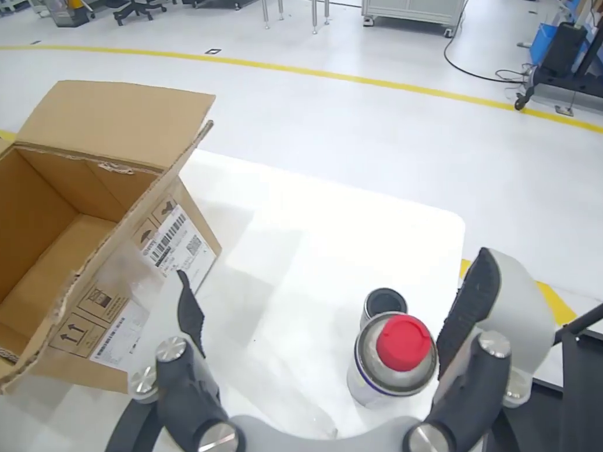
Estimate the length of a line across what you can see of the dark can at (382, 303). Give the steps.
Real span ≈ 5.0 cm
Opposite edges: (363, 311), (402, 296)
Span in the image = sqrt((402 - 363)^2 + (311 - 296)^2) = 42 px
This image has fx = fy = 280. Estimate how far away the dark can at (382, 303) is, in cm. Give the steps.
Distance from the camera = focal length * real span / span in the image = 280 * 5.0 / 42 = 33.3 cm
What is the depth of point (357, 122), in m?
1.80
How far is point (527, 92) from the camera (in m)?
1.76
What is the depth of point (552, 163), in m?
1.55
